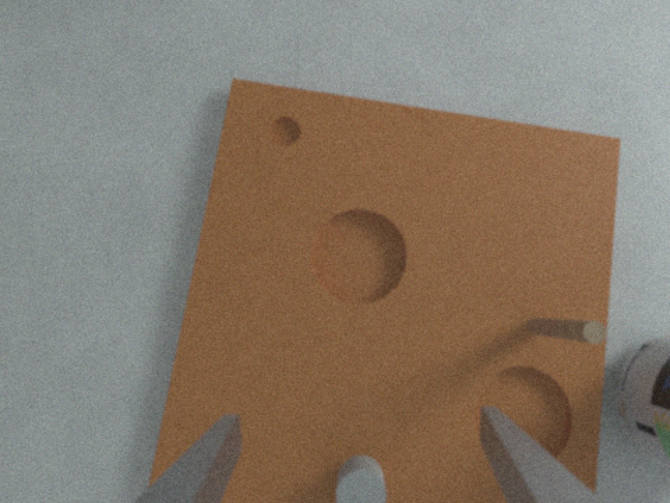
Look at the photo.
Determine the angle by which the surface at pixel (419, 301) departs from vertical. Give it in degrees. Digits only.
90

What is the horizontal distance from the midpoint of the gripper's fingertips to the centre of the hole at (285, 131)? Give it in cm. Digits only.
13

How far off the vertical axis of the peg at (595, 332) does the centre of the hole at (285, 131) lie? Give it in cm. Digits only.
16

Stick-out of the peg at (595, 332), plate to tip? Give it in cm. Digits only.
5

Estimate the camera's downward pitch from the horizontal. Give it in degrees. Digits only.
82

